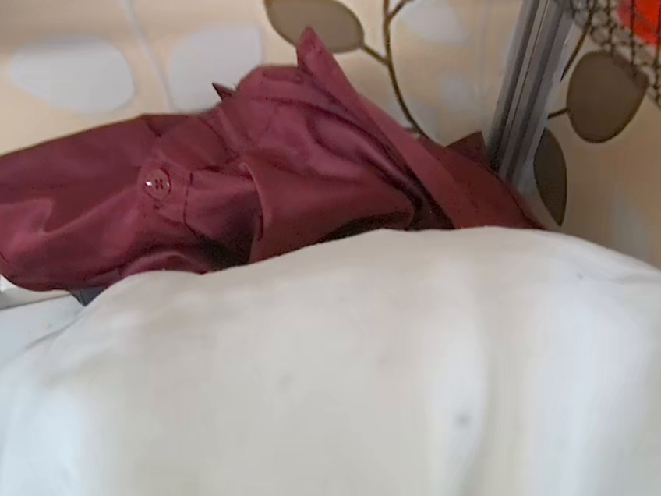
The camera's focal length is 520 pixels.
pixel (24, 248) depth estimate (mm):
342
measured distance pixel (326, 33) to pixel (24, 248) (mm):
256
depth diff pixel (193, 80) - pixel (100, 238) (mm):
59
pixel (326, 33) observed depth (mm):
413
range to pixel (104, 60) (mm):
390
3D dist pixel (201, 54) to pixel (193, 80) (mm):
21
dist pixel (100, 238) to pixel (104, 60) (mm):
126
